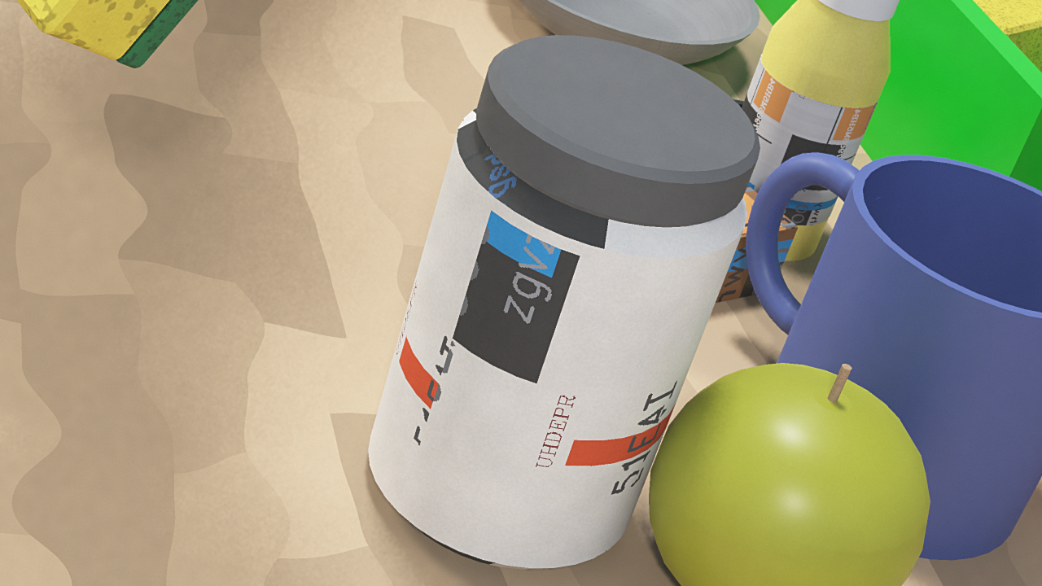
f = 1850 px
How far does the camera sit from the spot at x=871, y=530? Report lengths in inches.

17.4

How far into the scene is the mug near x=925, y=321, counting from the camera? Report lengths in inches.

19.2

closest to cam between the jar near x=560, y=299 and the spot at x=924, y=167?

jar near x=560, y=299

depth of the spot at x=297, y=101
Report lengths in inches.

25.6

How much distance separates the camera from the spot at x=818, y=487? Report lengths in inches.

17.2

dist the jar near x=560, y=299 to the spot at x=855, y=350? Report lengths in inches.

4.6

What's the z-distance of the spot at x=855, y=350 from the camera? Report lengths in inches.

19.9

